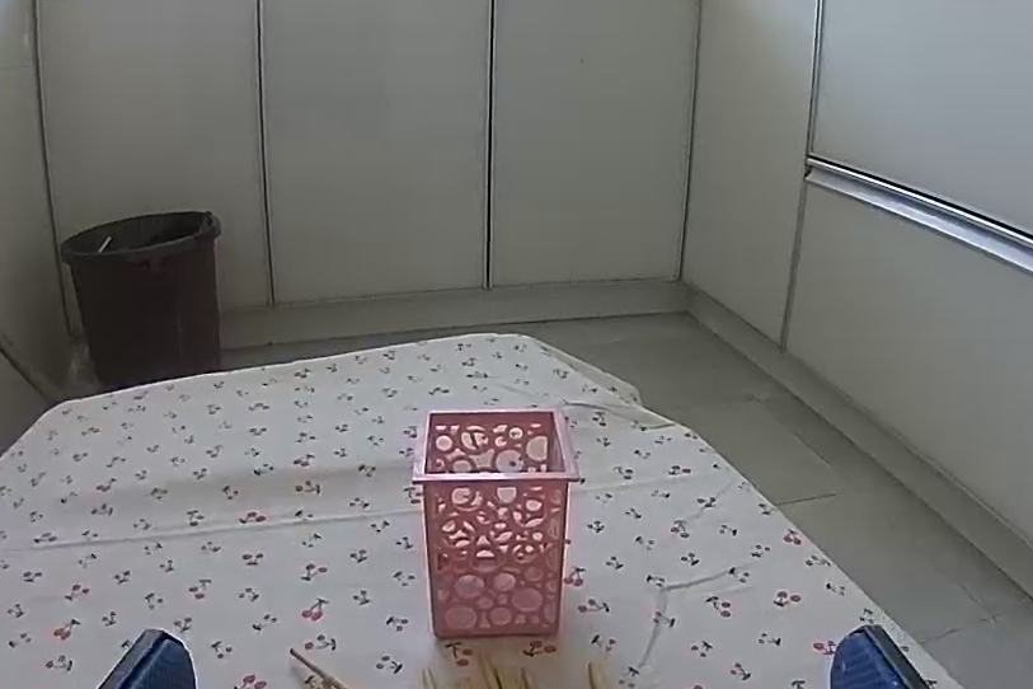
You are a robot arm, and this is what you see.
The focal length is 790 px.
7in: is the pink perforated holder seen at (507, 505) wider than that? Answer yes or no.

No

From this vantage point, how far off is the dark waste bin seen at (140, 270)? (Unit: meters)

1.018

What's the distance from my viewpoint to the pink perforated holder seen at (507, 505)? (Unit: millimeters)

376

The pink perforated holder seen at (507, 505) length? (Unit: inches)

4.8

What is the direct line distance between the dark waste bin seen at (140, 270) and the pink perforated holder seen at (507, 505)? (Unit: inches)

34.4

